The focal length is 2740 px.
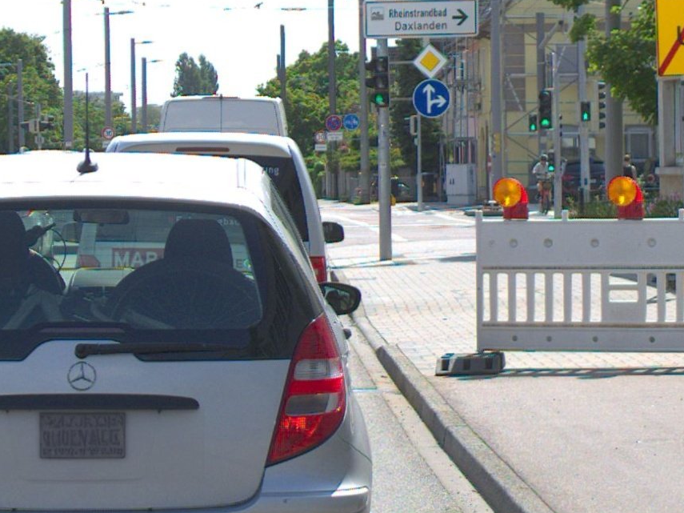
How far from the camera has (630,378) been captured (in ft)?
61.2

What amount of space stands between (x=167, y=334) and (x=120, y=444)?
1285mm

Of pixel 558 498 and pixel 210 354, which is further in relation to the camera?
pixel 558 498

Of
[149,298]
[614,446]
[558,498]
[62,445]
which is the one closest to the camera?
[62,445]

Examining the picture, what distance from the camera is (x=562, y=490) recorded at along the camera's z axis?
12452 mm

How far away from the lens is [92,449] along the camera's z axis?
7961 mm

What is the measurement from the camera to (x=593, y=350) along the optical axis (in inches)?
762

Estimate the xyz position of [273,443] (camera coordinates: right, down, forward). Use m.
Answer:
(-0.20, 0.53, 7.88)

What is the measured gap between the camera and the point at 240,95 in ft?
121

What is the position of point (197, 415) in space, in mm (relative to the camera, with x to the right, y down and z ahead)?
(-414, 452, 7847)

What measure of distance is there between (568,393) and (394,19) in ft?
86.4

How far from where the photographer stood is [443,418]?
56.3 feet

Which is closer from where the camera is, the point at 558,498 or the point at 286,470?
the point at 286,470

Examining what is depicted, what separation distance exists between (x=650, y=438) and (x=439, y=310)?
14.5 m

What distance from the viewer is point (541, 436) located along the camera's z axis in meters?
14.7

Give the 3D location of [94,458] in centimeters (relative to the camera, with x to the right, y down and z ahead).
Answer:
(-72, 58, 796)

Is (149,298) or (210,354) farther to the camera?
(149,298)

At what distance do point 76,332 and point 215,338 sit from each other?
80 centimetres

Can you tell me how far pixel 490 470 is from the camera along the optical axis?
13865 millimetres

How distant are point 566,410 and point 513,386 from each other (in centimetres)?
215

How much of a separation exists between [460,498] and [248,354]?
521 centimetres

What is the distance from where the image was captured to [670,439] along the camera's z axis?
1435cm

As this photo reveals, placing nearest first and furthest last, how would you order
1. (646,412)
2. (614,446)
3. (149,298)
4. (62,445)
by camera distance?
(62,445) → (149,298) → (614,446) → (646,412)
